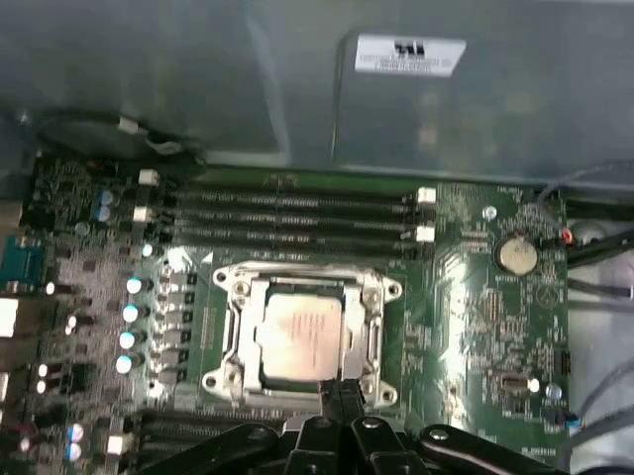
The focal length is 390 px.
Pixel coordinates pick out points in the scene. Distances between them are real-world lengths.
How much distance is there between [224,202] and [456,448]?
16.6cm

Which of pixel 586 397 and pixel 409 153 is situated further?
pixel 586 397

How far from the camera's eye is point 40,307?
203 mm

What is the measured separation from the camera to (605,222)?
23.4 centimetres

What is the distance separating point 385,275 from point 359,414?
103mm

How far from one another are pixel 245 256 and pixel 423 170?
109 millimetres

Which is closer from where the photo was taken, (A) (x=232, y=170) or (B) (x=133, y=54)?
(B) (x=133, y=54)

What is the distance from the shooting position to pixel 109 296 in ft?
0.70

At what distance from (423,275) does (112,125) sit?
172mm

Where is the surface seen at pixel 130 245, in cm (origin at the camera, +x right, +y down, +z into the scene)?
(-10.3, 0.2, 21.8)

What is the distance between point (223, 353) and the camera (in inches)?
8.11

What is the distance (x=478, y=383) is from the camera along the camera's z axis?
208 millimetres

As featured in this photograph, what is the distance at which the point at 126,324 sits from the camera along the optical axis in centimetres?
21.2

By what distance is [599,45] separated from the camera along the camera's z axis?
10.4 centimetres

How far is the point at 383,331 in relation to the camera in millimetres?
210

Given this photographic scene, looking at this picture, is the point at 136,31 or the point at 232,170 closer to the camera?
the point at 136,31

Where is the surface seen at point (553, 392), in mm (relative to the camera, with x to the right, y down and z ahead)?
(125, 79, 204)

